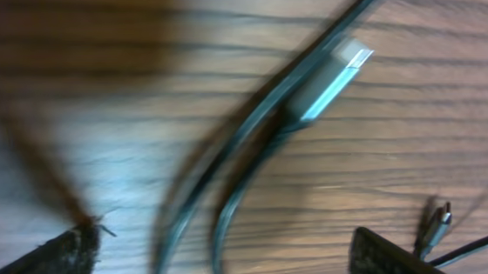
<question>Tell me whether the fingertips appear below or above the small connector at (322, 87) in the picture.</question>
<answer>below</answer>
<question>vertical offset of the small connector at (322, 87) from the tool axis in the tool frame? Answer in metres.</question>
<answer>0.049 up</answer>
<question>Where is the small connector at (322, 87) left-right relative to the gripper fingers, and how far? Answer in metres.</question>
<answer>0.030 right</answer>
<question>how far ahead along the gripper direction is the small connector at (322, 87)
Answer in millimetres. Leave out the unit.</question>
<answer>15</answer>
